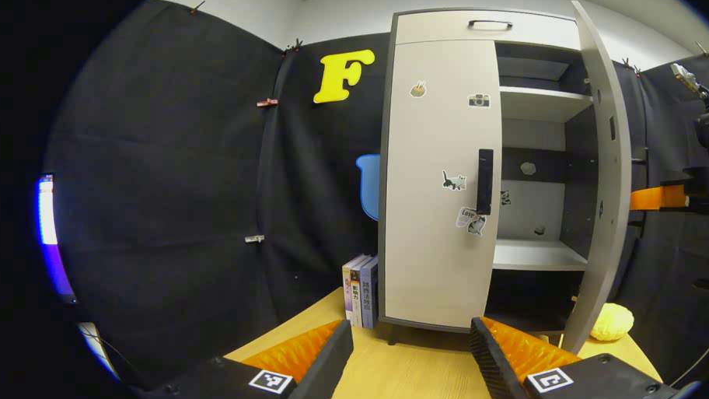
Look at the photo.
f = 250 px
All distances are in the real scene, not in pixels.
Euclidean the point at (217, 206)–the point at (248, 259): 0.32 m.
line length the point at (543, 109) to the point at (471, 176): 0.35 m.
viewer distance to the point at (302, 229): 1.16 m.
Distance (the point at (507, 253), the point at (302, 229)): 0.89 m.
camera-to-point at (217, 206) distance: 0.96 m.
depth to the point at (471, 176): 0.47 m.
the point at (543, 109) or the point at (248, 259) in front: The point at (543, 109).
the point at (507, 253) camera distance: 0.54 m.
